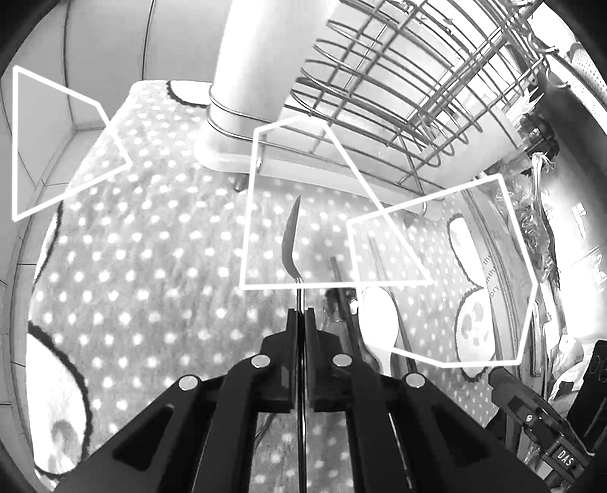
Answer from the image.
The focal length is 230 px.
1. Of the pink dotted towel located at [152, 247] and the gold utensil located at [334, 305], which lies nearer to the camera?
Depth-wise, of the pink dotted towel located at [152, 247] and the gold utensil located at [334, 305], the nearer is the pink dotted towel.
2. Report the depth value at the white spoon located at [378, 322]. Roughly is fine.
From the viewpoint of this photo, the white spoon located at [378, 322] is 17 cm away.
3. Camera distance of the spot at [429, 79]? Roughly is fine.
The picture puts the spot at [429, 79] at a depth of 68 cm.
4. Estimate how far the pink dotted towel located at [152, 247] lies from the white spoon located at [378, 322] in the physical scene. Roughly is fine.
The actual distance between the white spoon located at [378, 322] and the pink dotted towel located at [152, 247] is close to 17 cm.
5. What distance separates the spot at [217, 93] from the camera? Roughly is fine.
The spot at [217, 93] appears at a camera distance of 12 cm.
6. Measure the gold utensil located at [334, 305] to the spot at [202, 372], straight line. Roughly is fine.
As the crow flies, the gold utensil located at [334, 305] to the spot at [202, 372] is 10 cm.
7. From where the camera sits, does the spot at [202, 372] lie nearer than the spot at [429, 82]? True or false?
True
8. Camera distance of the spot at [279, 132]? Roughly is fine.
The estimated depth of the spot at [279, 132] from the camera is 16 cm.
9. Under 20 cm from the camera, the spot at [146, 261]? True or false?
True
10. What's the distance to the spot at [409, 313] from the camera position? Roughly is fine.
The distance from the camera to the spot at [409, 313] is 20 cm.
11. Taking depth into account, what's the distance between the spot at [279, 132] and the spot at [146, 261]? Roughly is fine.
The real-world distance between the spot at [279, 132] and the spot at [146, 261] is approximately 14 cm.
